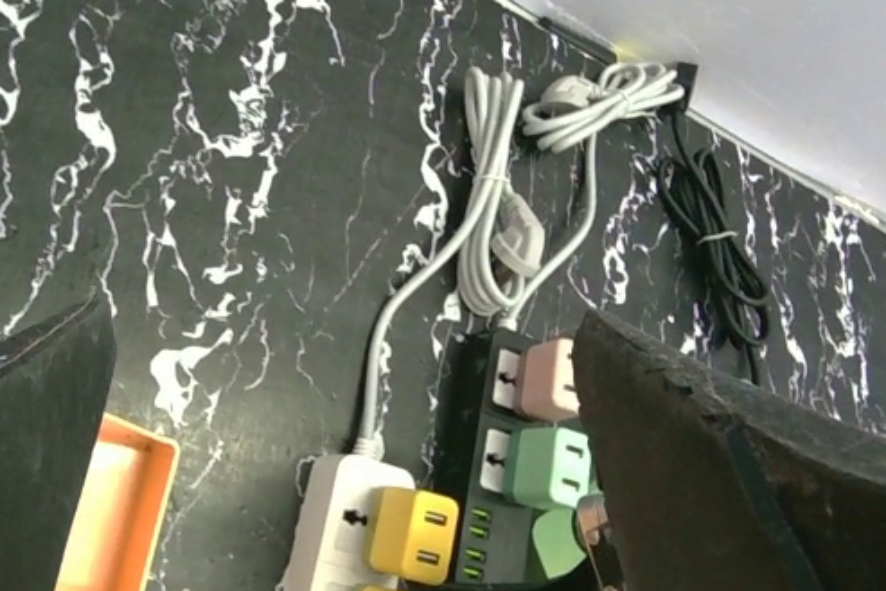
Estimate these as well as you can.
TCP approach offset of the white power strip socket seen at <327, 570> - 0.031 meters
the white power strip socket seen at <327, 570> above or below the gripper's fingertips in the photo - below
